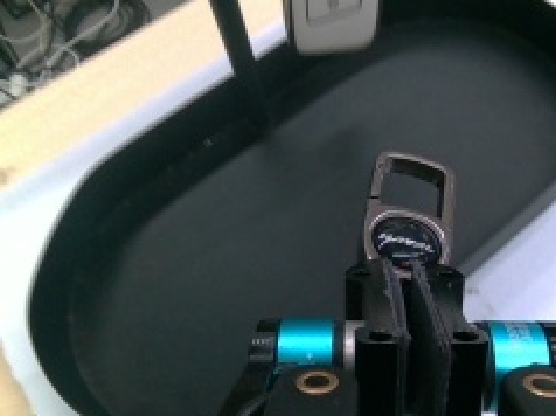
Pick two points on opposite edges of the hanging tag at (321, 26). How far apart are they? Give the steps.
Real span ~ 3.6 cm
Endpoints: (286, 26), (377, 26)
Span in the image = 377 - 286 = 91 px
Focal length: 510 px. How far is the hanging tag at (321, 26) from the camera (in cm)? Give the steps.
Distance from the camera = focal length * real span / span in the image = 510 * 3.6 / 91 = 20.2 cm
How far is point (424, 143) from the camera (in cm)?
26.8
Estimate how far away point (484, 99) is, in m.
0.276
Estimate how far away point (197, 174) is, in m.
0.271
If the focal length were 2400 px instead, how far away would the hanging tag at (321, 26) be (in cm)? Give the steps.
Distance from the camera = focal length * real span / span in the image = 2400 * 3.6 / 91 = 94.9 cm
